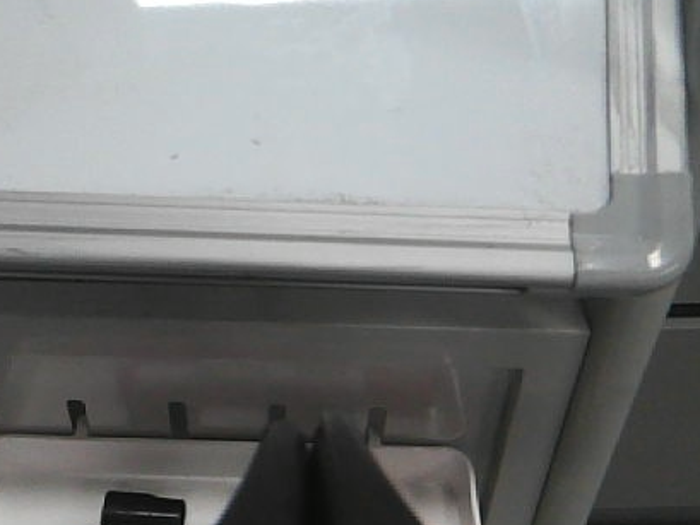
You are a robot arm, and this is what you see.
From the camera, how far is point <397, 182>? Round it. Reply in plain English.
Estimated at 23 cm.
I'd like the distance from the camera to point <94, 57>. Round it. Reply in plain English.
It's 23 cm away.
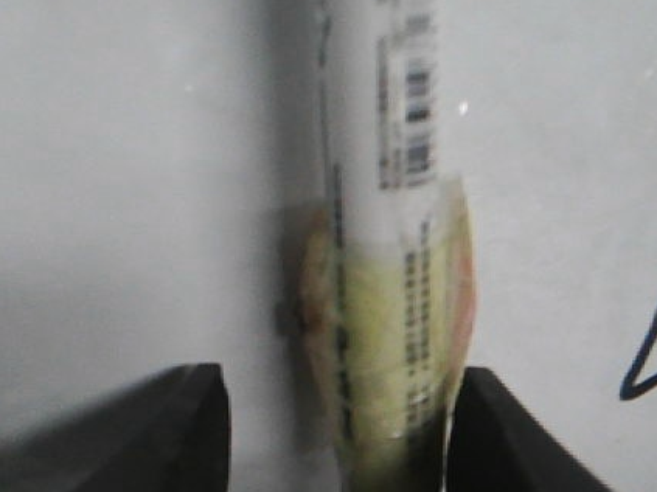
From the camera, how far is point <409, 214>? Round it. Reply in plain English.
Estimated at 10 cm.
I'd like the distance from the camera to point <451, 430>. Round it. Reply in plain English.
It's 11 cm away.
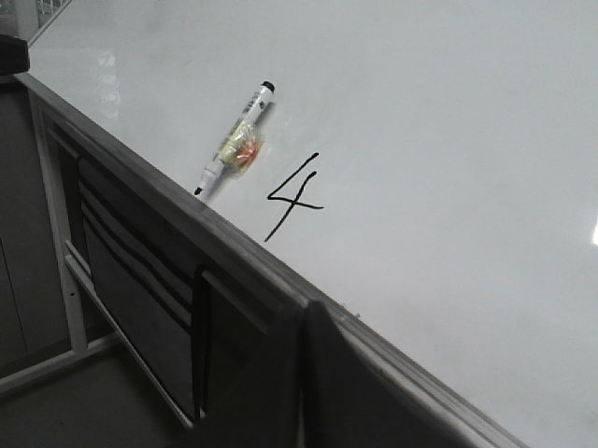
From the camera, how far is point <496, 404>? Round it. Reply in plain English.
Estimated at 26 cm.
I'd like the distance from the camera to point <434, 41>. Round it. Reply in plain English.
It's 40 cm away.
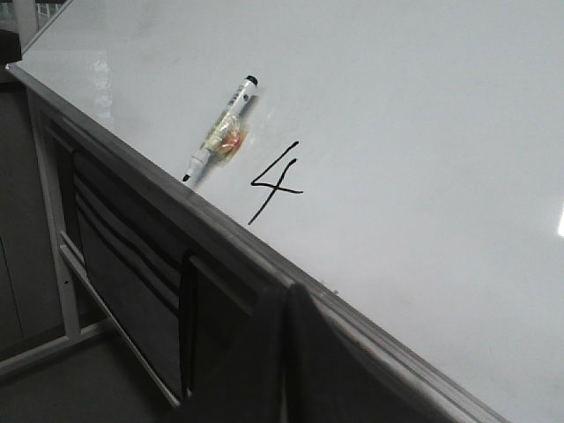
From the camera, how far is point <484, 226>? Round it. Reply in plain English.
Estimated at 30 cm.
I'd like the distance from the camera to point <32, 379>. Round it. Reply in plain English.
It's 120 cm away.
